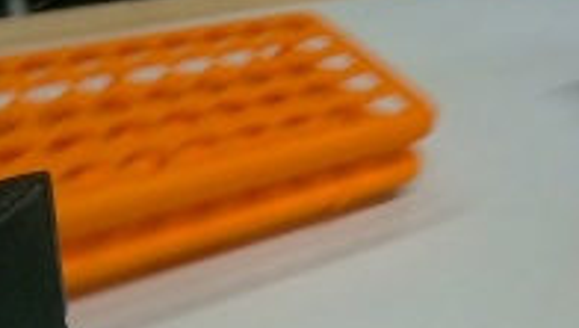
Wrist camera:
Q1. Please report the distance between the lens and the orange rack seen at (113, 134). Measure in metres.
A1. It's 0.265 m away.

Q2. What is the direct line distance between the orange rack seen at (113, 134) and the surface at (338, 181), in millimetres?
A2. Best guess: 97 mm.

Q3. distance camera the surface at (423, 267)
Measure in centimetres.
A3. Looks like 27.5 cm.

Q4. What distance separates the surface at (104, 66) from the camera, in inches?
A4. I'd estimate 11.9 in.

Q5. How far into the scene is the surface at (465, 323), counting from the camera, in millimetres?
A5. Close to 250 mm.

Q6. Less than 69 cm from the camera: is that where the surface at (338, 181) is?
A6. yep

